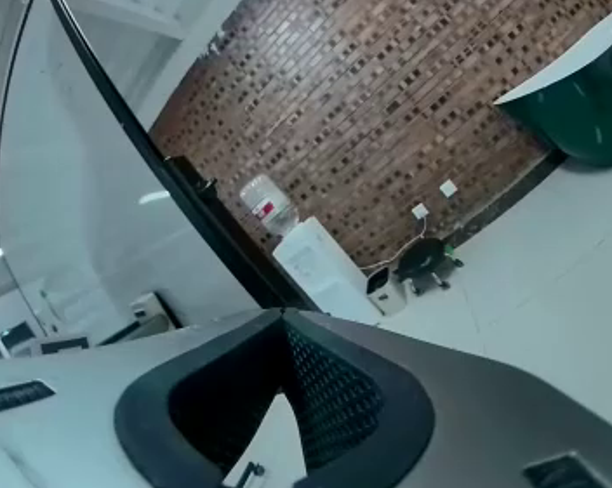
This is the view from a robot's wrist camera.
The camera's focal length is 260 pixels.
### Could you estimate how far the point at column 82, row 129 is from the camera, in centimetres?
about 29.3 centimetres

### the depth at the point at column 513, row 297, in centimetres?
about 119.3 centimetres

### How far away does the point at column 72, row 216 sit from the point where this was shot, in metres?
about 0.384 metres

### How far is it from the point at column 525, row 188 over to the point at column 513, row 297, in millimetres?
about 877 millimetres

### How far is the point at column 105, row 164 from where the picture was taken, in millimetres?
about 303 millimetres

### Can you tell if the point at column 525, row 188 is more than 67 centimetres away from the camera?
yes

